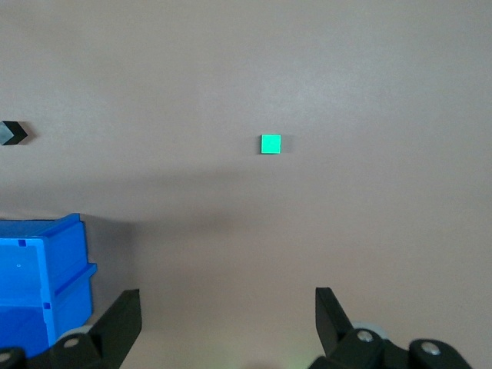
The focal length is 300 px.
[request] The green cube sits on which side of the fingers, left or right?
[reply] Right
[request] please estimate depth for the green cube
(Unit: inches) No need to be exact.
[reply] Around 22 inches
